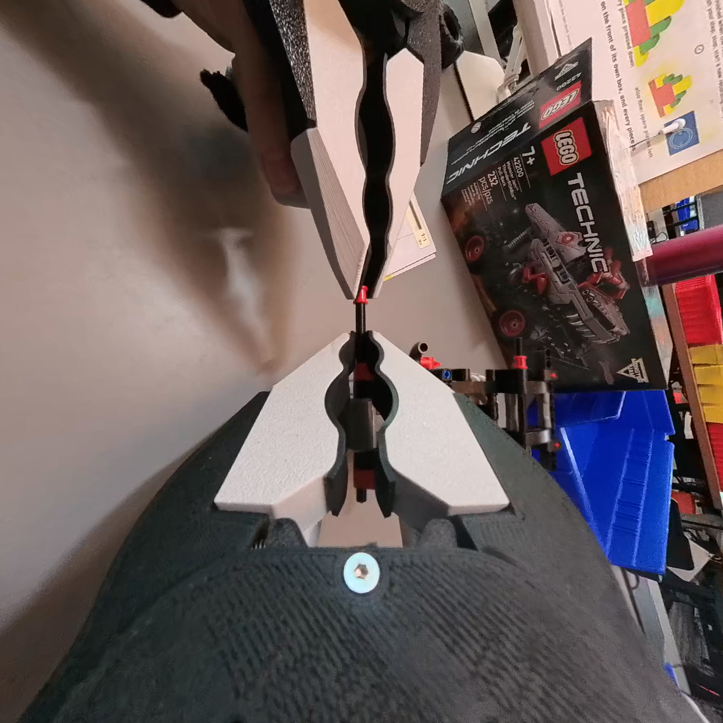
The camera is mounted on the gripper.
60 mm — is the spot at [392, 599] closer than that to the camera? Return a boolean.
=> True
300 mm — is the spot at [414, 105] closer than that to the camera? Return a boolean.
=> True
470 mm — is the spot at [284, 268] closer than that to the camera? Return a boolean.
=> True
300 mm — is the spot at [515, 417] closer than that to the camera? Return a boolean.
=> True
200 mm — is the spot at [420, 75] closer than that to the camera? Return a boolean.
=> True
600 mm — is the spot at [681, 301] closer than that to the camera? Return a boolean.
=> False
